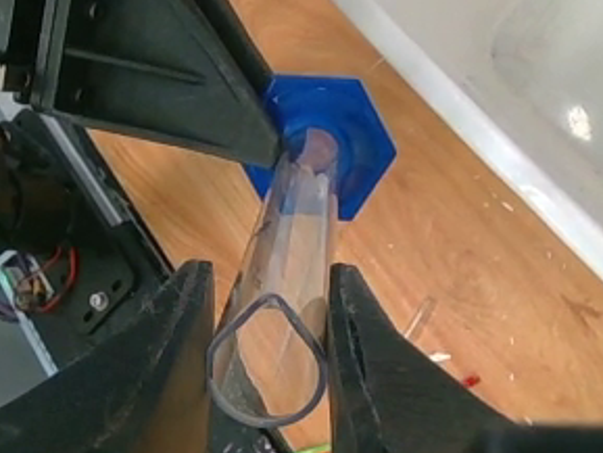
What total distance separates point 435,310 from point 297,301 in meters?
0.378

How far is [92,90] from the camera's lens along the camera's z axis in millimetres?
281

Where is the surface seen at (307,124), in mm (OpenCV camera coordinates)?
(2, -35, 275)

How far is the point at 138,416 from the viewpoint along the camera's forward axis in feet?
0.271

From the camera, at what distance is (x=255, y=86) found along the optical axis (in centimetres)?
28.3

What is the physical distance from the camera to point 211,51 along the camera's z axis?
0.878ft

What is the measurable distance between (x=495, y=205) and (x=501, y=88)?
0.073m

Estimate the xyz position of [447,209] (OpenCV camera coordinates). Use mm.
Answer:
(92, -11, 510)

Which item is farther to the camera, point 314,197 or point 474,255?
point 474,255

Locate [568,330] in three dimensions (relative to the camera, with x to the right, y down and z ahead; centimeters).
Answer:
(15.3, 5.9, 46.8)

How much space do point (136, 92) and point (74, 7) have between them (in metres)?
0.035

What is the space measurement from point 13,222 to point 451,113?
363 mm

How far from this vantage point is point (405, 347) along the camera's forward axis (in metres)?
0.103

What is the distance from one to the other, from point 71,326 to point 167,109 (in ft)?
1.327

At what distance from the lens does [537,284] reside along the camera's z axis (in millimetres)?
479

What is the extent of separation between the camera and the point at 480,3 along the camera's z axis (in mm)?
483

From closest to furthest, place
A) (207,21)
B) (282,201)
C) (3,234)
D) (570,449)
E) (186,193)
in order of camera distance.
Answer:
(570,449) < (282,201) < (207,21) < (3,234) < (186,193)

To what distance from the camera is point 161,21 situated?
271 millimetres

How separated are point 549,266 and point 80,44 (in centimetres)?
31.1

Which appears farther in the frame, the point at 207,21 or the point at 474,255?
the point at 474,255

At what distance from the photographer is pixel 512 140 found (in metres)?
0.312

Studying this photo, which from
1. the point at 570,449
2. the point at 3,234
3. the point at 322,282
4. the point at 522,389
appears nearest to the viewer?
the point at 570,449

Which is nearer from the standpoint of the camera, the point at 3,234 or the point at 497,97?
the point at 497,97
